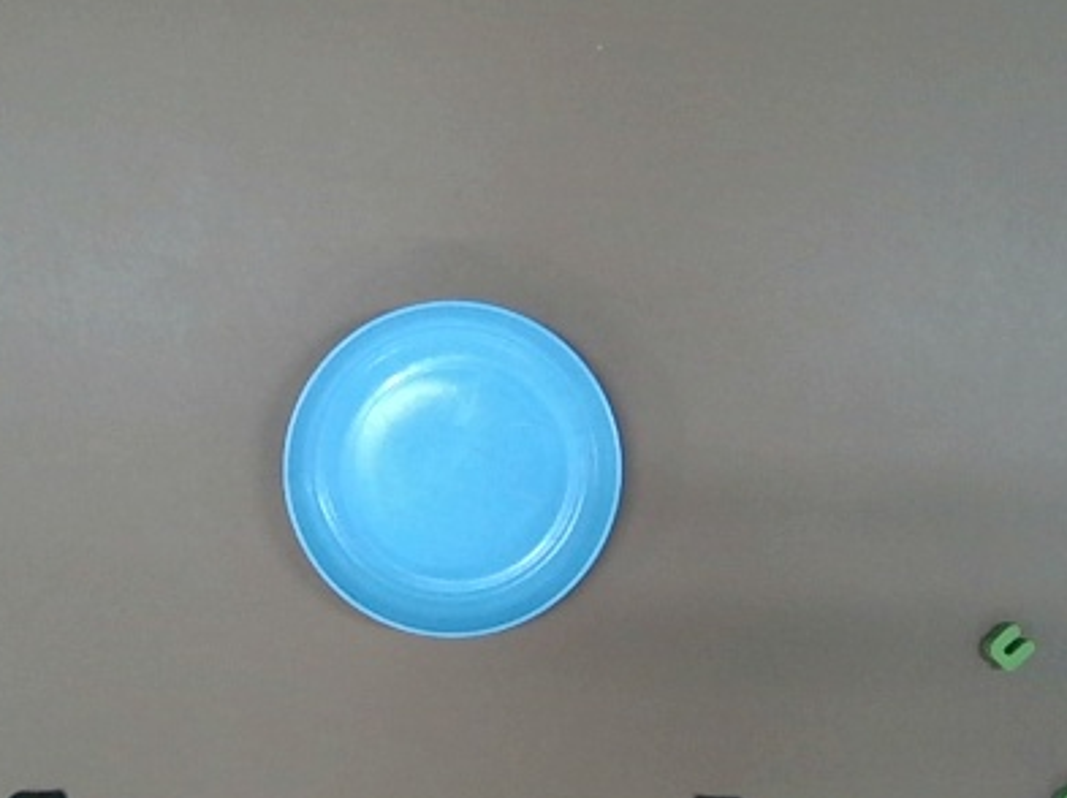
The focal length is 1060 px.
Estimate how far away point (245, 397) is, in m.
0.644
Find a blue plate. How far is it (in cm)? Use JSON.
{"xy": [454, 470], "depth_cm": 64.5}
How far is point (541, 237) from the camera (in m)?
0.638
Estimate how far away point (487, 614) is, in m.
0.637
